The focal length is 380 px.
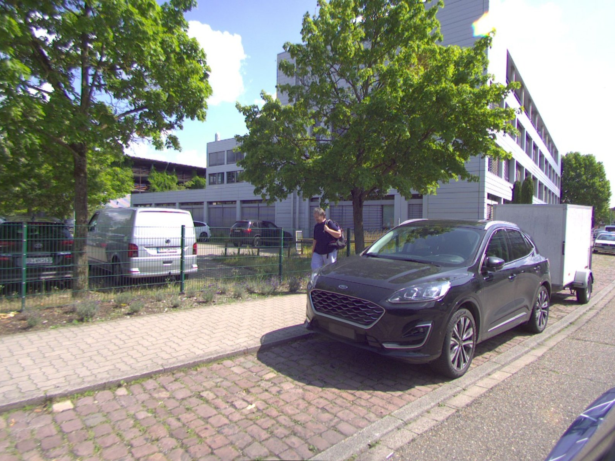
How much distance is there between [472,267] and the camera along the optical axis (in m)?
4.49

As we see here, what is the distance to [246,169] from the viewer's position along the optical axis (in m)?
13.5

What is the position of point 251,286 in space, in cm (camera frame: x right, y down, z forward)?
(-114, 108, 772)

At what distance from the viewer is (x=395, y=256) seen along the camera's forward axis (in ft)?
16.6

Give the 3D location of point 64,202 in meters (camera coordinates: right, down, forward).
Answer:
(-14.28, -1.58, 21.65)

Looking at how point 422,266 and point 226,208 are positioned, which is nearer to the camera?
point 422,266

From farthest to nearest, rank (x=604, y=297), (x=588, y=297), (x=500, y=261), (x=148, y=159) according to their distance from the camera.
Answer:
1. (x=148, y=159)
2. (x=604, y=297)
3. (x=588, y=297)
4. (x=500, y=261)

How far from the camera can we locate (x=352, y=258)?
500cm

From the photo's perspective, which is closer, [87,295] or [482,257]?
[482,257]

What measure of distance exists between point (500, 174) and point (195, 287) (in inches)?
906

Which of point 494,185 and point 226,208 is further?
point 226,208

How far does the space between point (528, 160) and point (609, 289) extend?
28.1 meters

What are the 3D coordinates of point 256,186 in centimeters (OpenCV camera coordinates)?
(-194, -161, 1434)

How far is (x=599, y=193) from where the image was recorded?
6559 cm

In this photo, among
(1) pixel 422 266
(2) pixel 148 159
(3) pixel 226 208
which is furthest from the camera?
(2) pixel 148 159

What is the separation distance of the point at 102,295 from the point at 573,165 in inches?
3123

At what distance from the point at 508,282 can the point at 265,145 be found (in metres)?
10.5

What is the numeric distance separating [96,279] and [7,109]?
523cm

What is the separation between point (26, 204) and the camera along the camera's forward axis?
19.7 metres

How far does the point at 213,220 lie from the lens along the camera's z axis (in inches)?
1465

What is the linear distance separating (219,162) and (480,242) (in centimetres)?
6428

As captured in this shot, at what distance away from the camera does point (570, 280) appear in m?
7.93

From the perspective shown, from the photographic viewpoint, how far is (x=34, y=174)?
28.0ft
